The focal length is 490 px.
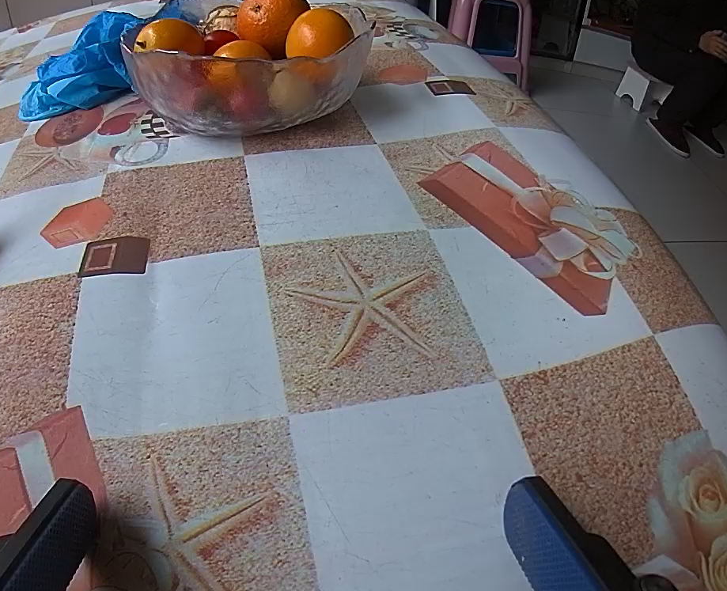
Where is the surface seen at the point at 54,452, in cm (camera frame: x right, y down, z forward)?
(-8.1, 4.1, 10.5)

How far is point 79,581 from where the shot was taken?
0.09 meters

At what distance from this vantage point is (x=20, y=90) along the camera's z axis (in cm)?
27.1

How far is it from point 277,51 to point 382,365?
171 millimetres

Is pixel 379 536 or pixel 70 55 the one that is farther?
pixel 70 55

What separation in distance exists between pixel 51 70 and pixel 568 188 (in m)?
0.30

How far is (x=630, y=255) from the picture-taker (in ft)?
0.58

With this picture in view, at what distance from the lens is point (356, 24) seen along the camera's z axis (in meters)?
0.22

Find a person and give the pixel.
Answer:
(694, 51)

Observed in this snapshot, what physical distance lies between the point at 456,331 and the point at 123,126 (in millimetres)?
199

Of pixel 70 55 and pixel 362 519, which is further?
pixel 70 55

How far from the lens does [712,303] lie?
3.404 ft

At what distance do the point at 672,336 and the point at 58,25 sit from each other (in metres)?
0.59

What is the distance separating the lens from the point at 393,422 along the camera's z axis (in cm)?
12.5

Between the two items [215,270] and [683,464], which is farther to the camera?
[215,270]

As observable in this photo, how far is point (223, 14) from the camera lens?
238 millimetres

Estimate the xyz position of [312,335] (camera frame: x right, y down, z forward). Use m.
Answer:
(-0.015, 0.012, 0.141)

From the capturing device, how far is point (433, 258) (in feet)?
0.55
